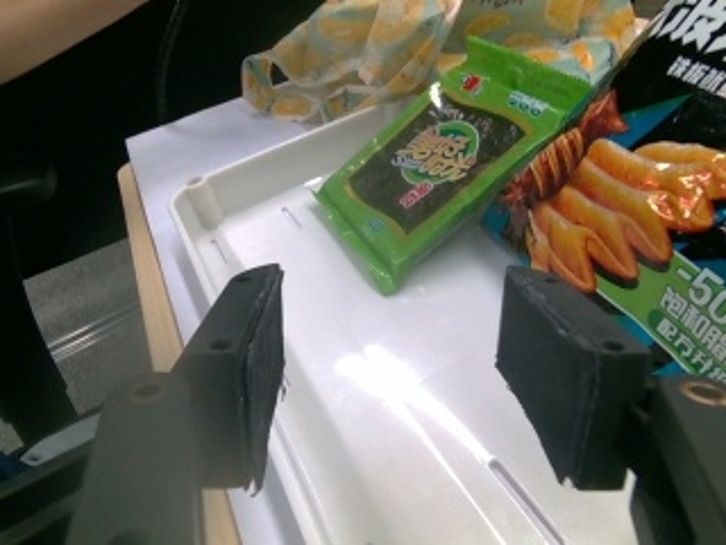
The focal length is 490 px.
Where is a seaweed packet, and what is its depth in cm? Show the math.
Position in the image: (420, 178)
Edge pixels: (351, 246), (540, 63)
Apparent size = sqrt((540 - 351)**2 + (246 - 63)**2) = 263 px
Actual size ~ 14.9 cm
Depth = focal length * actual size / apparent size = 490 * 14.9 / 263 = 27.8 cm
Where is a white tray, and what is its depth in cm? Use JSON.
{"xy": [407, 453], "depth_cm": 19.8}
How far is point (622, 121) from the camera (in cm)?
18.5
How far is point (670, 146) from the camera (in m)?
0.167
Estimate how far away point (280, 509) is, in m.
0.192
